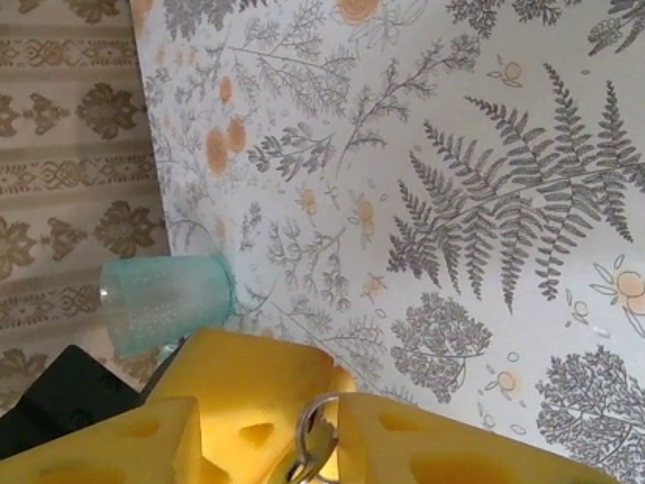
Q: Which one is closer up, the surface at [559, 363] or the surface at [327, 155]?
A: surface at [559, 363]
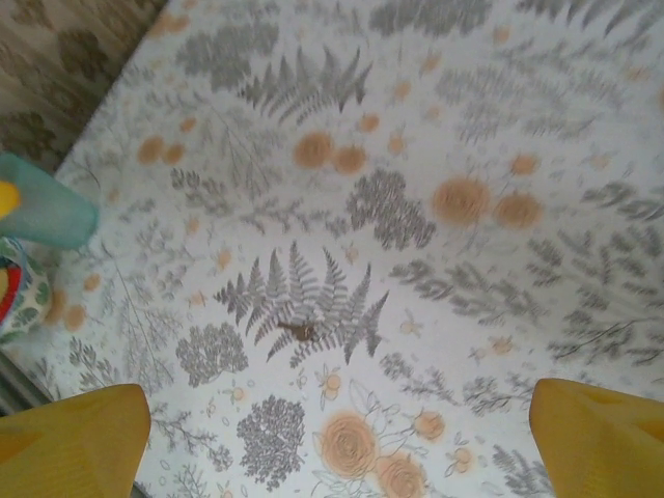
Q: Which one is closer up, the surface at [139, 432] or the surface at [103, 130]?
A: surface at [139, 432]
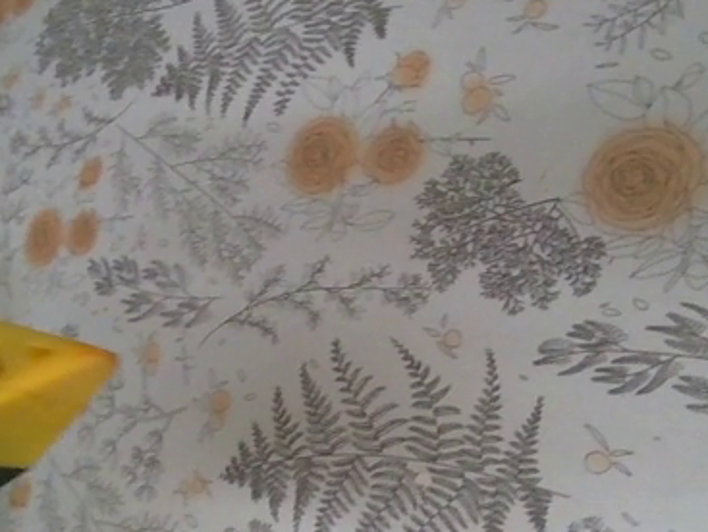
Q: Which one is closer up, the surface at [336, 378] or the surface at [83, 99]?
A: surface at [336, 378]
